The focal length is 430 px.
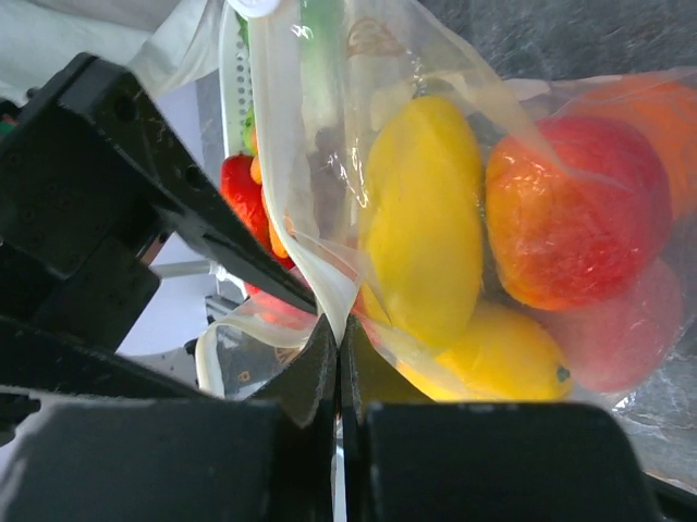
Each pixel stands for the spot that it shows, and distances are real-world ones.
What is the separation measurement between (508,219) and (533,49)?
0.169m

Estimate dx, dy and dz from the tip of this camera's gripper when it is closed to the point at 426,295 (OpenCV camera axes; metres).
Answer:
(0.034, -0.008, 0.020)

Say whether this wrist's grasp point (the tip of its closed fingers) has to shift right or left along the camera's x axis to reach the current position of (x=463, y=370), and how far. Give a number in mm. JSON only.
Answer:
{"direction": "right", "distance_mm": 51}

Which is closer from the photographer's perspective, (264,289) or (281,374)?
(281,374)

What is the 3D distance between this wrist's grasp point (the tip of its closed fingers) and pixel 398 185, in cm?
6.5

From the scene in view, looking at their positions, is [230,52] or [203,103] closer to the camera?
[230,52]

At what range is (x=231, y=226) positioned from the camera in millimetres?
161

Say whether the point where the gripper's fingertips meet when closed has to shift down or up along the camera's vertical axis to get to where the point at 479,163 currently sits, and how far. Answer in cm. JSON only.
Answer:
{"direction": "up", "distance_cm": 6.2}

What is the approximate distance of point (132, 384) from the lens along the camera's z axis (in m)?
0.140

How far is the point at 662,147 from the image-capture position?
0.199 metres

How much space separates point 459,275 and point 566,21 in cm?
19.5

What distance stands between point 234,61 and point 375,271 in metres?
0.391

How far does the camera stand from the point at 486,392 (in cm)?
17.9

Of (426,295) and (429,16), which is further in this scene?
(429,16)

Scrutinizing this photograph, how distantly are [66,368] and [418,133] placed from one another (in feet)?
0.506

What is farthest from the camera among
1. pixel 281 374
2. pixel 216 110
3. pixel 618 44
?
pixel 216 110

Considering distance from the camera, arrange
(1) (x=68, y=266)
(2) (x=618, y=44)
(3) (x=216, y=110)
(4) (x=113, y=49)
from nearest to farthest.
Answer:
(1) (x=68, y=266) → (2) (x=618, y=44) → (4) (x=113, y=49) → (3) (x=216, y=110)

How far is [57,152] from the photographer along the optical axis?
4.98 inches

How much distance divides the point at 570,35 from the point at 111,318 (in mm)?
292

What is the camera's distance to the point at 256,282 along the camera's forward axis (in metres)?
0.186

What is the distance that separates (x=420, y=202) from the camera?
172 mm

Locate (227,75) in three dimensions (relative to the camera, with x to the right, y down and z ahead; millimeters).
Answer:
(-132, -206, 467)

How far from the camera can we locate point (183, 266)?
27.65 inches

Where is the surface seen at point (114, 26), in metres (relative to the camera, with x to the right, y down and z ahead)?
(-0.246, -0.250, 0.447)

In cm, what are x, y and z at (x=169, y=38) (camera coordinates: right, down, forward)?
(-18.9, -23.9, 45.0)

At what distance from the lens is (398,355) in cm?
17.0
